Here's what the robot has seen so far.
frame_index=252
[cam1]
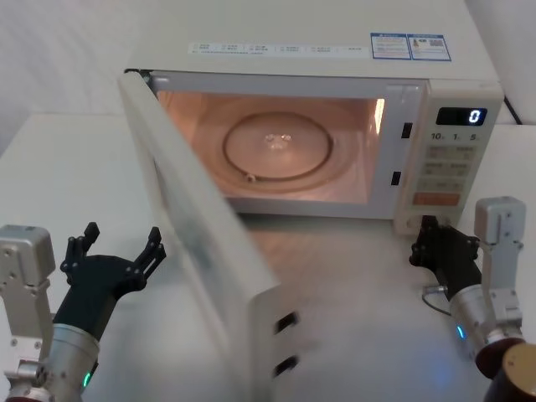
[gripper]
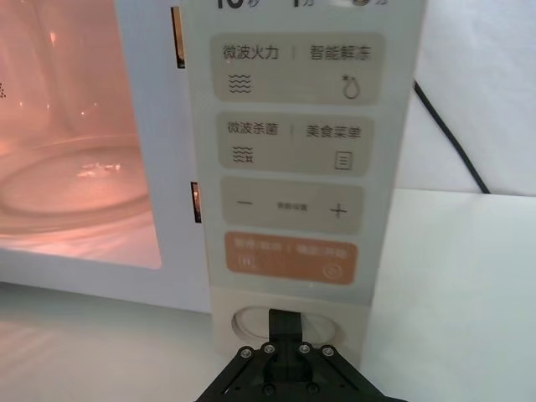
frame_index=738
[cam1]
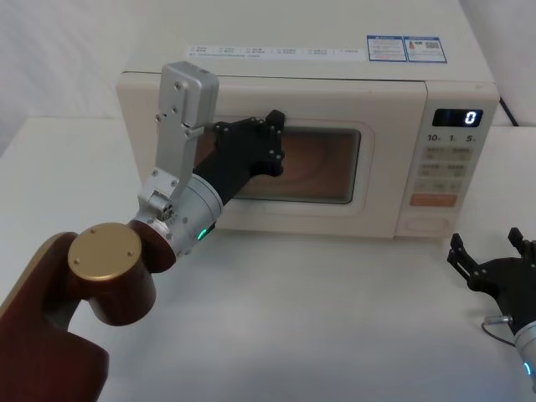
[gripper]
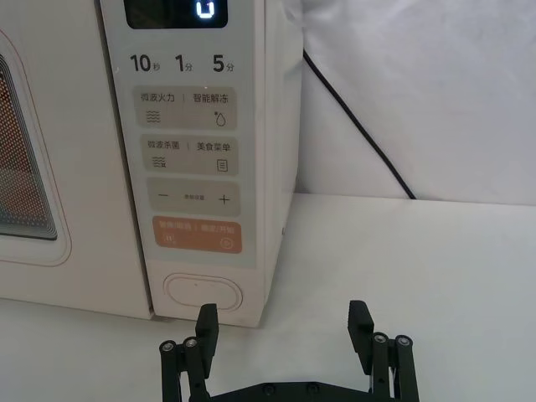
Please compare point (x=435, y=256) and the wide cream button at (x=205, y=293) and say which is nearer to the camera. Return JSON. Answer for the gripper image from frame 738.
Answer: {"value": "wide cream button at (x=205, y=293)"}
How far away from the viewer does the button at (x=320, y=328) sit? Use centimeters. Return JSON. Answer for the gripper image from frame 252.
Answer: {"value_cm": 17.2}
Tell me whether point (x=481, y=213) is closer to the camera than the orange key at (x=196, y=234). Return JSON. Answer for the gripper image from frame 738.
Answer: {"value": false}
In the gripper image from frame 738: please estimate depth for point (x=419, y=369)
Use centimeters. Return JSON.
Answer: {"value_cm": 22.7}
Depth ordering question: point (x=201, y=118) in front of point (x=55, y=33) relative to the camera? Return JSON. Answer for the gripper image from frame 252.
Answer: {"value": true}
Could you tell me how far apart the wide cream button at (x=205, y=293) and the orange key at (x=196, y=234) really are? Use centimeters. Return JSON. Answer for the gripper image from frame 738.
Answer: {"value_cm": 4.9}
